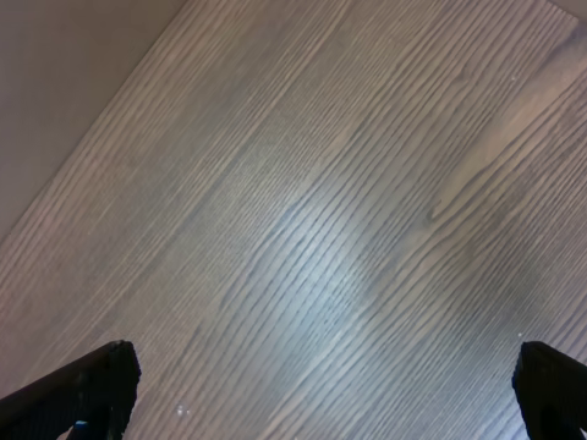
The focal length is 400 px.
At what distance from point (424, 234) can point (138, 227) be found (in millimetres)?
316

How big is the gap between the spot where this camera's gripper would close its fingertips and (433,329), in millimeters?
331

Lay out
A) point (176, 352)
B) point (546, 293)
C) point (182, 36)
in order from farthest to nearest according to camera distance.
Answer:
point (182, 36) → point (176, 352) → point (546, 293)

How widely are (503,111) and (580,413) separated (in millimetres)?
391

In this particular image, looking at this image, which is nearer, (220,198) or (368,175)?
(368,175)

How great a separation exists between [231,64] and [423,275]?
0.315 meters

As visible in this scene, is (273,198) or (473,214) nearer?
(473,214)

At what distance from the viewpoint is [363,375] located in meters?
0.398

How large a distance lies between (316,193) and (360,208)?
0.049 metres

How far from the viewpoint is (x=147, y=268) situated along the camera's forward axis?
1.495 feet

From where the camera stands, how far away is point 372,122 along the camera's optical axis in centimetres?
41.8

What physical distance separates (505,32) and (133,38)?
1.327 feet

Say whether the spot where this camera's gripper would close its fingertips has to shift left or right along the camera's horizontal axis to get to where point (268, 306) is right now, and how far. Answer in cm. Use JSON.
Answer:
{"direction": "left", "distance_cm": 3.2}

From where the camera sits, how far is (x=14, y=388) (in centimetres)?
47.7

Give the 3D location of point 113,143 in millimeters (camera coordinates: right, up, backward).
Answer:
(-210, 89, -478)

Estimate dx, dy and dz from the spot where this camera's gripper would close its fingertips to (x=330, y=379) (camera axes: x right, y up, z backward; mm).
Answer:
(32, -129, -309)

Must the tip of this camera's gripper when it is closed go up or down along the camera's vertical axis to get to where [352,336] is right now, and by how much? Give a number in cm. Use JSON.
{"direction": "down", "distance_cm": 8.5}

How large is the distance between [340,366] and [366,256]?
4.54 inches

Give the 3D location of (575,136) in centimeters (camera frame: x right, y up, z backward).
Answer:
(28.2, 8.4, -37.5)

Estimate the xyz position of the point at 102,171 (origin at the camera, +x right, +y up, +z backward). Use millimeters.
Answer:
(-222, 56, -477)

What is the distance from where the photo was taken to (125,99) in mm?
479

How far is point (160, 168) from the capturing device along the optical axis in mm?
463

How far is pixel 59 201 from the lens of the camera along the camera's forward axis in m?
0.485

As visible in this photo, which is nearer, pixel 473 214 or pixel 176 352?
pixel 473 214

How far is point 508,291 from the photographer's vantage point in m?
0.376

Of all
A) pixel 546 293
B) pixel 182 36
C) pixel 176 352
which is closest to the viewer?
pixel 546 293

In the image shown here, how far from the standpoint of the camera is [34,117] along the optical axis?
0.423 meters
